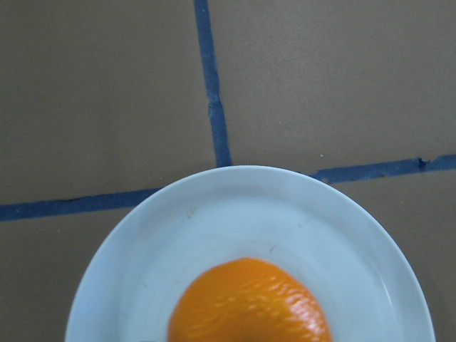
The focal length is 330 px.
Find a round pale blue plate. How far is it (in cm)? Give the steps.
Position in the image: (355, 236)
Opposite edges: (96, 254), (402, 254)
Span in pixels = 402 - 96 = 306 px
Actual span: about 16.8 cm
Depth = focal length * actual span / span in pixels = 330 * 16.8 / 306 = 18.1 cm
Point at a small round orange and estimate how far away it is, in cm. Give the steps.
Position in the image: (249, 303)
Opposite edges: (180, 299), (315, 299)
Span in pixels = 315 - 180 = 135 px
Actual span: about 7.5 cm
Depth = focal length * actual span / span in pixels = 330 * 7.5 / 135 = 18.3 cm
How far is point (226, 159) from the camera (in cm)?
21.0
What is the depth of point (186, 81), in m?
0.222
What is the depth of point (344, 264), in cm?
19.0
